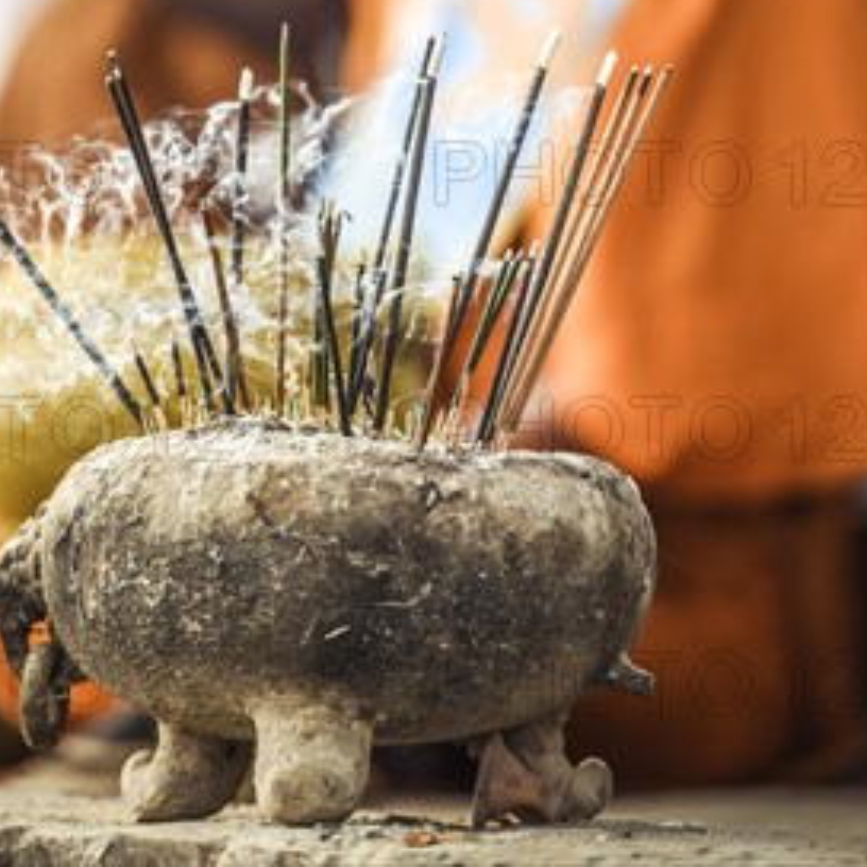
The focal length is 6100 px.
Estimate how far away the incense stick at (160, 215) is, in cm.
509.8
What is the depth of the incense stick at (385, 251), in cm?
509.8
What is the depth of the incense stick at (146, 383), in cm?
513.5
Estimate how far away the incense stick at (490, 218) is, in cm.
509.4
